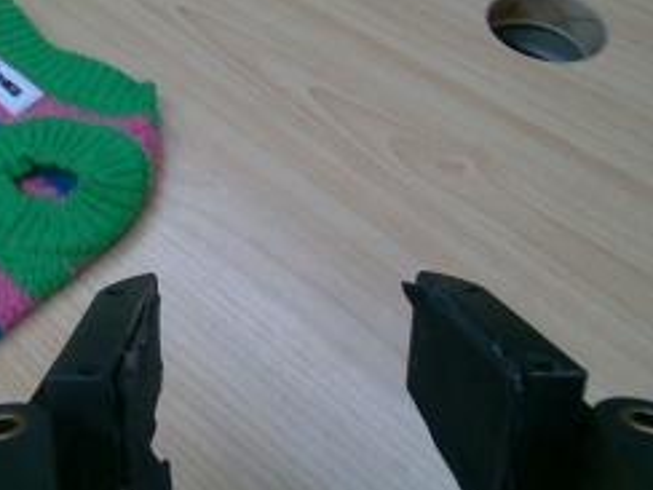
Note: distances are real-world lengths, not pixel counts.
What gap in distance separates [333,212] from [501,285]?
0.193 ft

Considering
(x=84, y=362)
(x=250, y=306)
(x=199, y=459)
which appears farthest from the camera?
(x=250, y=306)

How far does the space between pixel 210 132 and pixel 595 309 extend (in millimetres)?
143

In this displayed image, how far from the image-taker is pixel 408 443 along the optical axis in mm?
162

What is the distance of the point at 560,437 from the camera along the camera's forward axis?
0.07 meters

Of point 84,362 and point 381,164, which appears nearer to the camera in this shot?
point 84,362

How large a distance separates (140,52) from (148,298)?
18.3 centimetres

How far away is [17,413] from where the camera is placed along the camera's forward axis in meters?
0.06

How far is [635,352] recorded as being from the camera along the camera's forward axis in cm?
18.8

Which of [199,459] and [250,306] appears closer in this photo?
[199,459]

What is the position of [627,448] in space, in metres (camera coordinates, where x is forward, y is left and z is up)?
(0.065, -0.031, -0.021)

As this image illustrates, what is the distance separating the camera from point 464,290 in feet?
0.30

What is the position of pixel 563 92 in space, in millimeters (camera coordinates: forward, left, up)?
(249, -92, 60)

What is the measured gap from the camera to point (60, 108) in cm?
20.4

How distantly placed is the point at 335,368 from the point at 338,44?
0.478 feet

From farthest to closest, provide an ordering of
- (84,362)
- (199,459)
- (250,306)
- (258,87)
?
(258,87) > (250,306) > (199,459) > (84,362)

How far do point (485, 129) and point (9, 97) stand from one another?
0.587 ft

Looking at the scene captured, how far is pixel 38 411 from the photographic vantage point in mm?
61

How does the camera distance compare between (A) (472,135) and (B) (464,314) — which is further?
(A) (472,135)

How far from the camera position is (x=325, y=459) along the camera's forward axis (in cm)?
15.6

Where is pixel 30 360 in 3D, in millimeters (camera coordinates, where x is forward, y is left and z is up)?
(159, 87, -34)

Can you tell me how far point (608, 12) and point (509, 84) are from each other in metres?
0.07

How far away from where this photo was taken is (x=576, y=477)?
0.239 ft
